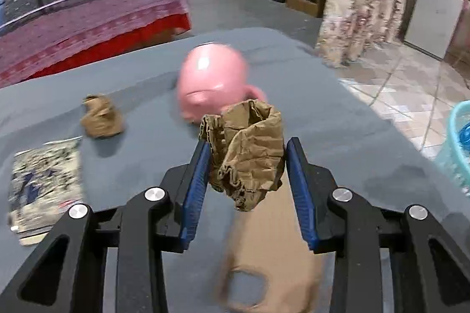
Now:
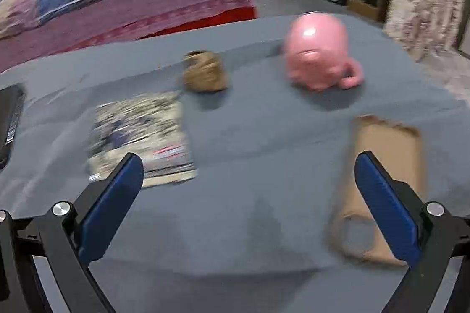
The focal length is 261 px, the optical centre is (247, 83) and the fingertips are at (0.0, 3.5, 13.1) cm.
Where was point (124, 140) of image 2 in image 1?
[36, 194]
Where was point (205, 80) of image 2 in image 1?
[98, 127]
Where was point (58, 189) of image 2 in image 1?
out of view
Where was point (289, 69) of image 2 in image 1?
[182, 109]
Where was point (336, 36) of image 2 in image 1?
[229, 72]
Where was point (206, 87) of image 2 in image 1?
[101, 134]
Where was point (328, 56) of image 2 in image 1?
[218, 96]
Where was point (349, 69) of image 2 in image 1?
[251, 101]
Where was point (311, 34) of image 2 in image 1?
[201, 71]
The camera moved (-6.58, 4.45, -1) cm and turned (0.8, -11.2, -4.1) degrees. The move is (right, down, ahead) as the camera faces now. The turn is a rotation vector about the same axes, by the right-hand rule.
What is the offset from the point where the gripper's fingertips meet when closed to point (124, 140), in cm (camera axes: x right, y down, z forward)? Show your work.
Match in image 1: (36, 194)
Lens distortion: too large to triangulate
Depth by eye ~ 23.2 cm
Right of the camera ~ -12.1 cm
Down from the camera ~ 5.7 cm
From the fingertips = (right, down, depth) - fingertips = (-12.1, 5.7, 23.2) - (0.0, 3.5, 13.1) = (-12.1, 2.2, 10.1) cm
Between the fingers? no
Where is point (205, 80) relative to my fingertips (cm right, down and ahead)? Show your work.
Match in image 1: (98, 127)
Lens distortion: too large to triangulate
Depth by eye ~ 27.8 cm
Right of the camera = (x - centre x) * depth / focal length = (205 - 247) * 27.8 / 261 = -4.5 cm
Down from the camera = (y - centre y) * depth / focal length = (80 - 83) * 27.8 / 261 = -0.3 cm
From the fingertips = (right, down, depth) - fingertips = (-4.5, -0.3, 27.8) - (0.0, 3.5, 13.1) = (-4.5, -3.8, 14.7) cm
Between the fingers? no
